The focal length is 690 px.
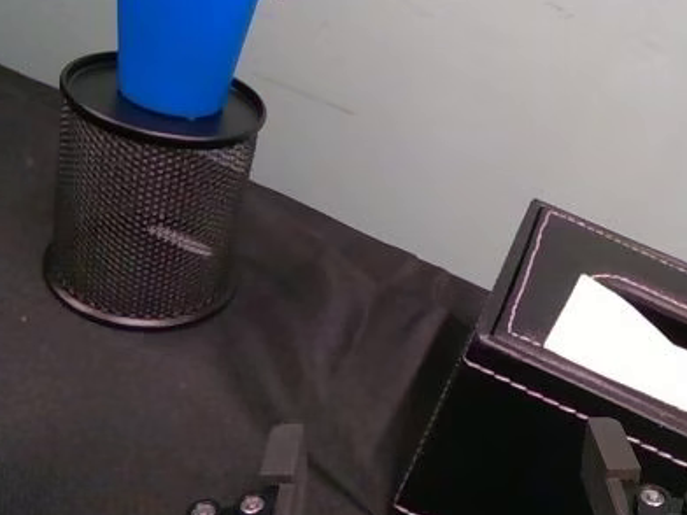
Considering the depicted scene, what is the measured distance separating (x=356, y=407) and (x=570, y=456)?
11.3 centimetres

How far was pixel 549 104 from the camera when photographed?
651 millimetres

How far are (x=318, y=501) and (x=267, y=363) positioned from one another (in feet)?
0.242

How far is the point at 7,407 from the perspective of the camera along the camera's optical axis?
266mm

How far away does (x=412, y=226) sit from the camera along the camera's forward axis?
769mm

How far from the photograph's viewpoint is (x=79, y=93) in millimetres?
275

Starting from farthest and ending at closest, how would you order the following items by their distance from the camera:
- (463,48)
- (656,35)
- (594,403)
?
(463,48)
(656,35)
(594,403)

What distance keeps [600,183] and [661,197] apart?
60 mm

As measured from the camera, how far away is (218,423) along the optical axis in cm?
28.3

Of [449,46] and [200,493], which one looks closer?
[200,493]

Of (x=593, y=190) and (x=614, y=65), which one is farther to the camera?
(x=593, y=190)

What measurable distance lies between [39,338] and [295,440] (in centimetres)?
18.2

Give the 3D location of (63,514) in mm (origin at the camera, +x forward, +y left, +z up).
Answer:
(237, 91, -84)

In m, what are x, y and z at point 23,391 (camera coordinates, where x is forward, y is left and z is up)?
(0.274, 0.121, -0.051)

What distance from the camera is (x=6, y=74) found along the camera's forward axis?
1.577 feet

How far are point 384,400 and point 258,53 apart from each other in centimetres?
52.5

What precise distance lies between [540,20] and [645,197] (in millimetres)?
202

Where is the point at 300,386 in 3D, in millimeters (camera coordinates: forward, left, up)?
(312, 18, -57)

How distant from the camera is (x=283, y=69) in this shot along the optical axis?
0.741m

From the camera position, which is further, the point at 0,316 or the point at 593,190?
the point at 593,190

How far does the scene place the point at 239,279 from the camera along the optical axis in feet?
1.188

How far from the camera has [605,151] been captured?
2.139 ft

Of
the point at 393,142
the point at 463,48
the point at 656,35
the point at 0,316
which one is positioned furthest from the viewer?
the point at 393,142
